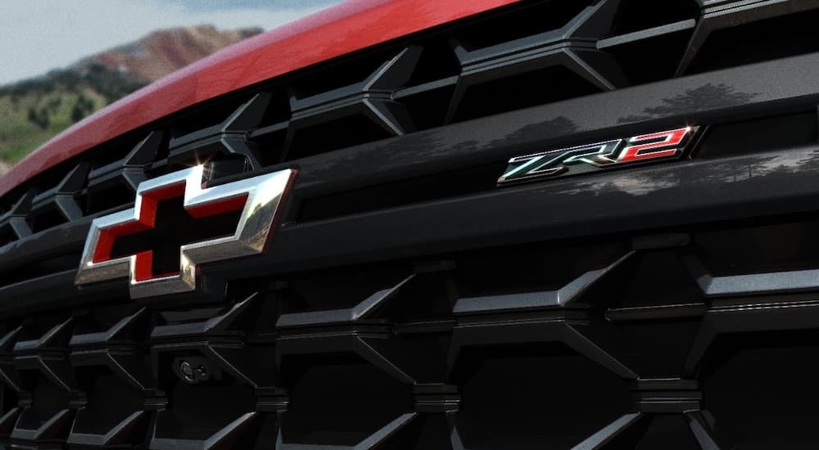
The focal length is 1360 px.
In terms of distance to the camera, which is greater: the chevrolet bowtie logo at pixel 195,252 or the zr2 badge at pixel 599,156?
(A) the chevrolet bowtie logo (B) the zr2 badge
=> (A)
